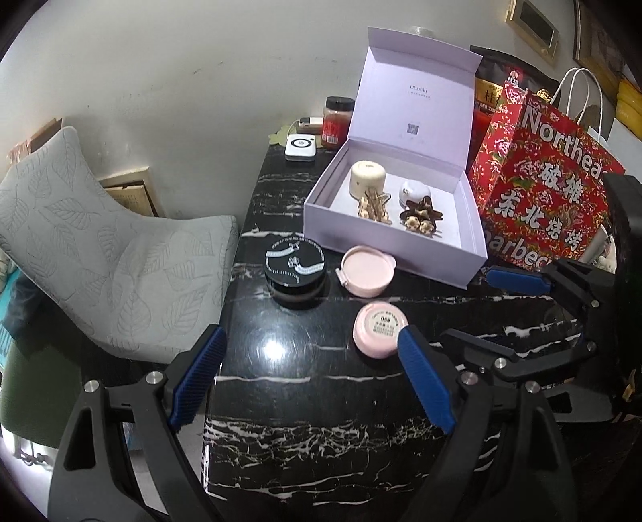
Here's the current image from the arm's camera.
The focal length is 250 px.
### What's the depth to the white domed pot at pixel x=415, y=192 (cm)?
about 33.2cm

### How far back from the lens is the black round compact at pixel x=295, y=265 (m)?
about 0.247m

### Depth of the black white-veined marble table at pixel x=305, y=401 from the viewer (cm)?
about 18.9cm

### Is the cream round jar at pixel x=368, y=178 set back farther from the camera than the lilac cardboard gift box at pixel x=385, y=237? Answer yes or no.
yes

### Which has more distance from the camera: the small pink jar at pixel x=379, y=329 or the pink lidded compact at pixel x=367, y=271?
the pink lidded compact

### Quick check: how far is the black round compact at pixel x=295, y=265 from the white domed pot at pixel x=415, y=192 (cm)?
about 21.5cm

